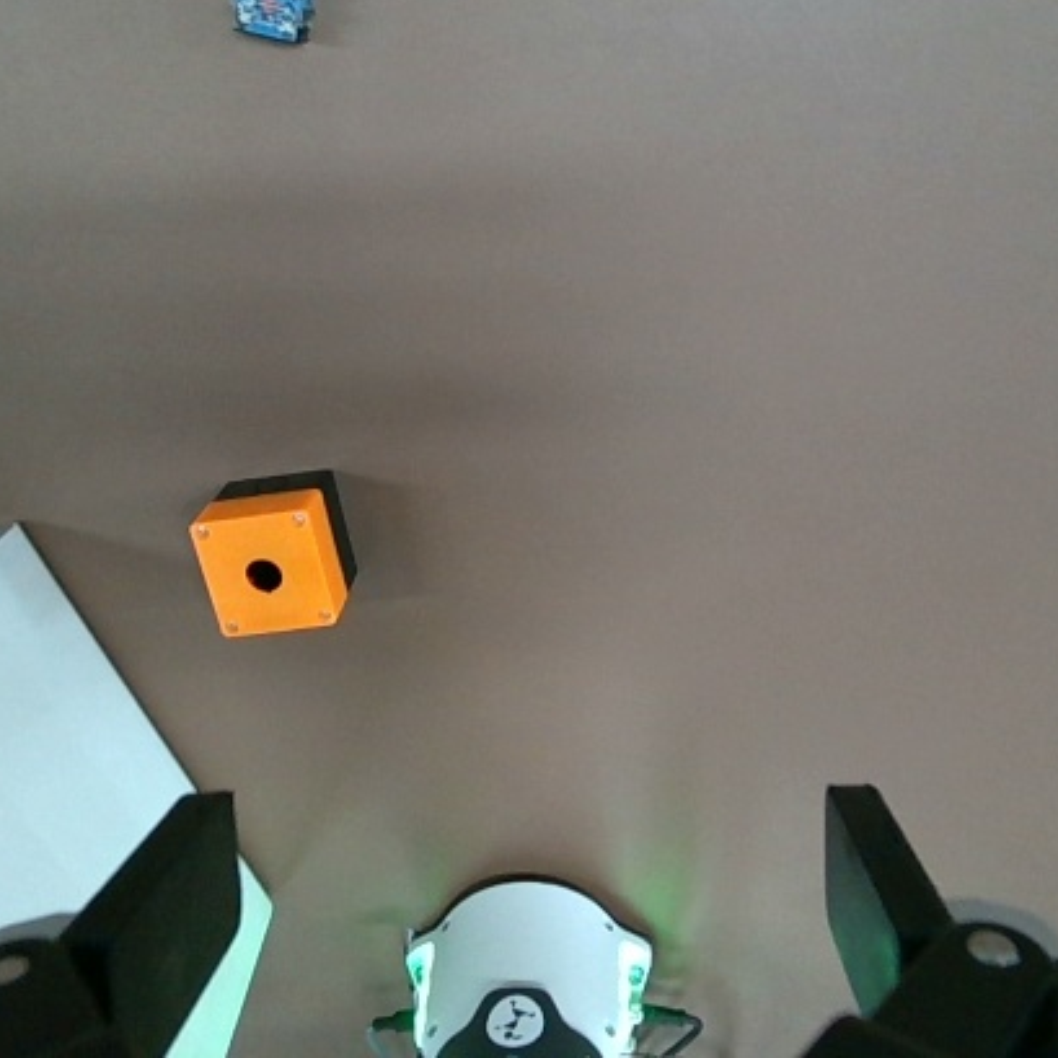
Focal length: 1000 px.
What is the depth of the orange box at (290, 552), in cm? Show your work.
Physical span ≈ 8.6 cm
Edge pixels: (201, 565), (347, 544)
Span in the image = √((347 − 201)² + (565 − 544)²) = 148 px
Distance from the camera = focal length × physical span / span in the image = 1000 × 8.6 / 148 = 58.1 cm
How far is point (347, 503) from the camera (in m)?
0.650
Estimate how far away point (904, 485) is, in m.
0.648
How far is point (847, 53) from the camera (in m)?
0.554
